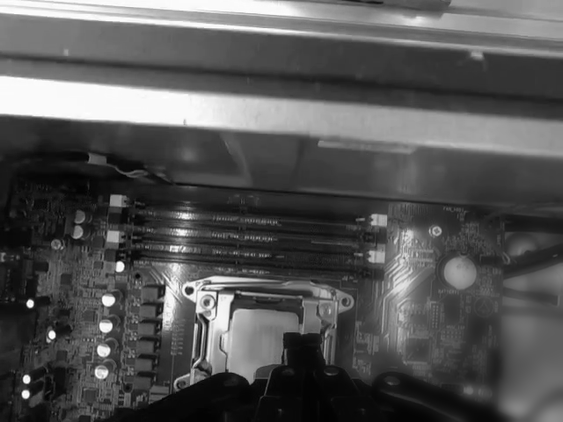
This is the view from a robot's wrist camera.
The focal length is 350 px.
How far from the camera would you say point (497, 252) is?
211 millimeters
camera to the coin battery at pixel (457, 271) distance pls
205 millimeters
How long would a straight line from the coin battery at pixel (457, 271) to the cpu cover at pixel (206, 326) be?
151 millimeters
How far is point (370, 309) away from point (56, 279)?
189 millimeters
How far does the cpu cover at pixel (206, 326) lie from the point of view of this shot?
202 millimeters
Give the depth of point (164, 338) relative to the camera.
206 millimeters
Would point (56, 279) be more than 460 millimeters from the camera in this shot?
no
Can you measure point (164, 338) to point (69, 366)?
58 millimeters
